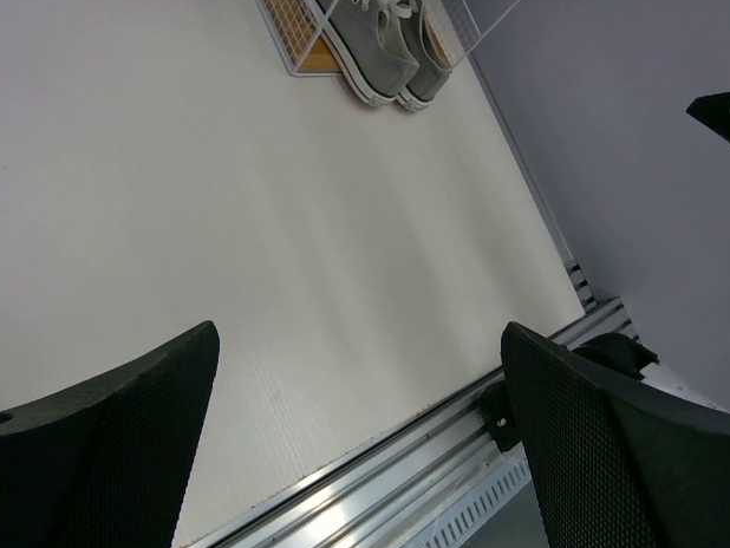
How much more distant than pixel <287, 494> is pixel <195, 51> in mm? 94
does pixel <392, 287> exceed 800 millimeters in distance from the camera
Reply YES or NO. NO
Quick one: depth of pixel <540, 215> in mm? 752
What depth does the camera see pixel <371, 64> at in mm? 564
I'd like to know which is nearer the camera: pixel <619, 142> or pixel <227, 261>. pixel <227, 261>
